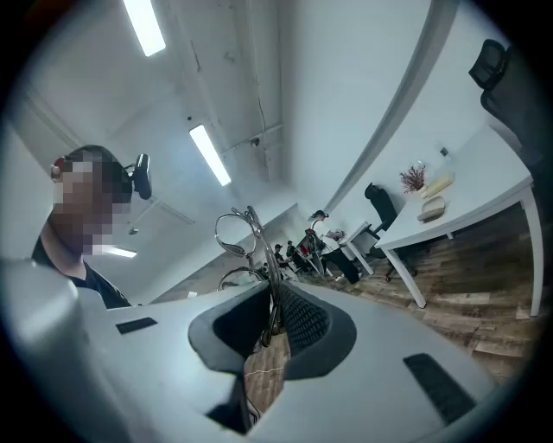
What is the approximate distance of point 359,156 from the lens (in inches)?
54.11

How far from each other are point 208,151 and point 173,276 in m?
3.324

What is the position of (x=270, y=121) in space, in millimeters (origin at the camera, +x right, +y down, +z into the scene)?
(-120, -1745, 2045)

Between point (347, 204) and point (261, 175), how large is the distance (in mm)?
2218

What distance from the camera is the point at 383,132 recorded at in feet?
3.405

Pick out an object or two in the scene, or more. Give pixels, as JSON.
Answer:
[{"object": "glasses", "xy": [238, 234]}]

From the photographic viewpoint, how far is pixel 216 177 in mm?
2029

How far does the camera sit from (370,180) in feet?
5.121

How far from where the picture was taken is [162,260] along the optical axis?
2906 millimetres

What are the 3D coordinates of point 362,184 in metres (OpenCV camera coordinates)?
(1.289, -0.506, 1.732)

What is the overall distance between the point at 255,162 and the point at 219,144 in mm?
971

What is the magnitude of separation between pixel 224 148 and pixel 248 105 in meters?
0.859

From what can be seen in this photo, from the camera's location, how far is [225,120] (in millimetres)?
1771

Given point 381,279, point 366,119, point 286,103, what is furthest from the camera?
point 286,103

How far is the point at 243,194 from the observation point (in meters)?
3.509

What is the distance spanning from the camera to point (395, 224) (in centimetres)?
83.5

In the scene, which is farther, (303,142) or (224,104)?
(303,142)

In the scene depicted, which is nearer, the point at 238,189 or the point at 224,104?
the point at 224,104
